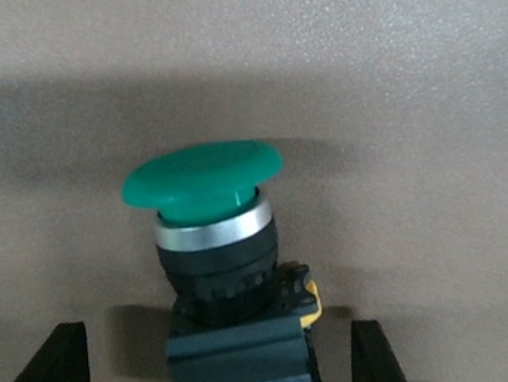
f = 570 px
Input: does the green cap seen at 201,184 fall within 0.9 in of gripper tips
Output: No
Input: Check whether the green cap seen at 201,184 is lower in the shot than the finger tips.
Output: No
